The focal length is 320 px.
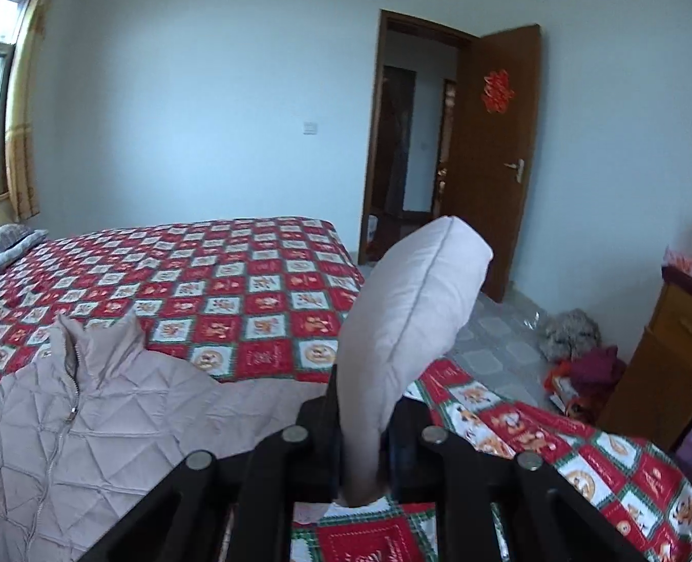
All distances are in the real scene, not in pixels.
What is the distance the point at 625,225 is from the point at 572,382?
0.859m

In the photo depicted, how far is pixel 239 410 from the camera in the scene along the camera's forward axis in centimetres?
34.3

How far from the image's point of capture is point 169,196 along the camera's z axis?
78.14 inches

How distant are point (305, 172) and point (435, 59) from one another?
2.976 metres

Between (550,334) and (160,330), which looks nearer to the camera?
(160,330)

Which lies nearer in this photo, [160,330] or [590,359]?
[160,330]

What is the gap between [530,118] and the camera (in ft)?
5.150

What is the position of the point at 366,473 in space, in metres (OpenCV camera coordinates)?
(0.005, 0.054, 0.076)

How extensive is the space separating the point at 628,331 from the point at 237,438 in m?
1.754

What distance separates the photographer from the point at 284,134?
205.6cm

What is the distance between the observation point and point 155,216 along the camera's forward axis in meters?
2.006

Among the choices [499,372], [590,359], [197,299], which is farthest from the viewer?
[499,372]

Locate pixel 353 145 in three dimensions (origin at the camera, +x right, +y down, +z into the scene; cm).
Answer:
(5.0, -101.4, 220.3)

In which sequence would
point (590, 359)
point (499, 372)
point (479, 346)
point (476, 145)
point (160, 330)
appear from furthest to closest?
point (476, 145) > point (479, 346) > point (499, 372) > point (590, 359) > point (160, 330)

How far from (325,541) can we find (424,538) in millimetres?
99

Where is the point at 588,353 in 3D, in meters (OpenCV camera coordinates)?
(1.124, 0.325, 1.113)

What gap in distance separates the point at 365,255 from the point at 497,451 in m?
2.349

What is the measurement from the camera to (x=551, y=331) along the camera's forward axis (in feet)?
4.904

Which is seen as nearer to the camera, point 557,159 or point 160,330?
point 160,330

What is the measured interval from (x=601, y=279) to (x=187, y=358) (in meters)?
1.859

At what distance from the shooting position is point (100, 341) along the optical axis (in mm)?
354

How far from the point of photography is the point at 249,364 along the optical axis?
19.24 inches

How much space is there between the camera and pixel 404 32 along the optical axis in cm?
203.5
